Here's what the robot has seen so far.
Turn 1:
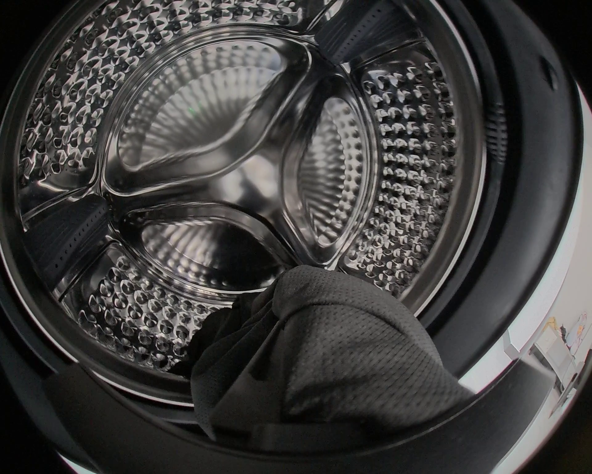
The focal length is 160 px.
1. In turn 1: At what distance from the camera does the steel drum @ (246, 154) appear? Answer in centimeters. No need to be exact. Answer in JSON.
{"value_cm": 18}
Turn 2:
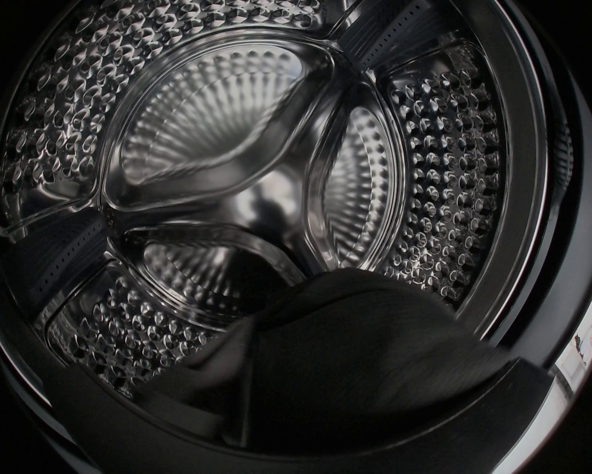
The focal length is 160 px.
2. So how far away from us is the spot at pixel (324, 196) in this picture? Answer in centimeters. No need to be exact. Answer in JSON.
{"value_cm": 21}
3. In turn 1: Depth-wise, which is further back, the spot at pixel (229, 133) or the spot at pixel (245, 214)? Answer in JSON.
{"value": "spot at pixel (245, 214)"}
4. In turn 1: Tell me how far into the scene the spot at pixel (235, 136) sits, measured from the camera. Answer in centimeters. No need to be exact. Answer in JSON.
{"value_cm": 17}
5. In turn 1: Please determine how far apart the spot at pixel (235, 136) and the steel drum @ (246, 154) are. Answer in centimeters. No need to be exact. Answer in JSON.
{"value_cm": 3}
